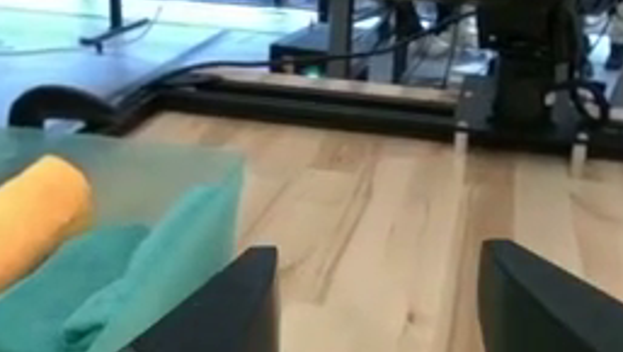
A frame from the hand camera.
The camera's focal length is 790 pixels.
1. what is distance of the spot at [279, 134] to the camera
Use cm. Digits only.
66.5
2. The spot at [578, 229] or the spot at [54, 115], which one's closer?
spot at [578, 229]
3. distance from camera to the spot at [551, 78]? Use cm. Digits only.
63.4
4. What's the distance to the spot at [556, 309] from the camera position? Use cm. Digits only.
8.2
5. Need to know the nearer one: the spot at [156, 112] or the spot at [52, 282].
spot at [52, 282]
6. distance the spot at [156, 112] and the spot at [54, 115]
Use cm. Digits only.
10.7
